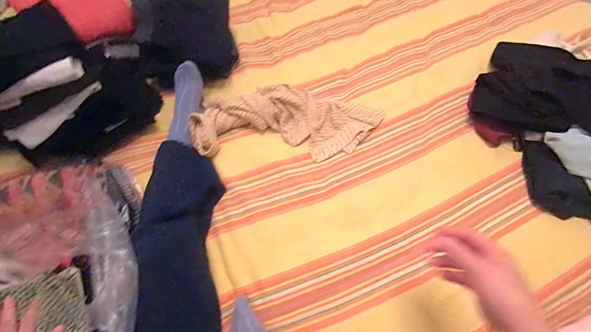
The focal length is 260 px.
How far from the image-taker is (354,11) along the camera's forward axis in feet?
2.939

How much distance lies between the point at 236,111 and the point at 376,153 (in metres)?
0.363

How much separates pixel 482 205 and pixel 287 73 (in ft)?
1.943

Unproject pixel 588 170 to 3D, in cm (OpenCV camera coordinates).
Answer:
(55.7, 0.8, 49.5)

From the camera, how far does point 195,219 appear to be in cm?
55.3

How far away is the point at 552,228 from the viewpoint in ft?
1.711

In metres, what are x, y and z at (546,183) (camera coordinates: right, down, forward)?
(0.519, 0.036, 0.540)

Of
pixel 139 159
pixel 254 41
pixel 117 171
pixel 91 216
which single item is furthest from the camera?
pixel 254 41

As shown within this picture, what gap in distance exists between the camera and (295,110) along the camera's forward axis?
0.654m

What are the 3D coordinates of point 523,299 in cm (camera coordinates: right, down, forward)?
(23.4, 13.7, 26.7)

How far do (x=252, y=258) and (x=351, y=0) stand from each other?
921 mm

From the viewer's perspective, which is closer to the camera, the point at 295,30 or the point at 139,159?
the point at 139,159

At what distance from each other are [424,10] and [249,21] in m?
0.560

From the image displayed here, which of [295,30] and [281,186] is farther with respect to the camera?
[295,30]

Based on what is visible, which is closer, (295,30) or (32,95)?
(32,95)

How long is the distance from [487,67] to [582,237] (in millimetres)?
461

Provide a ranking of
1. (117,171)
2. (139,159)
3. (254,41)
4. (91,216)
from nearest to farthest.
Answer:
(91,216) → (117,171) → (139,159) → (254,41)

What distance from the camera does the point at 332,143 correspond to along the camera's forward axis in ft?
2.122

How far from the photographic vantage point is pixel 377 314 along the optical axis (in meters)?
0.478

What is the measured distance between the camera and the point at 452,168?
1.979 feet

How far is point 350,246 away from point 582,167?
0.469 m

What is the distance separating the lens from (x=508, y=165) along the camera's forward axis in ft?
1.956

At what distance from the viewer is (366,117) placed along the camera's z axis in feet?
2.200
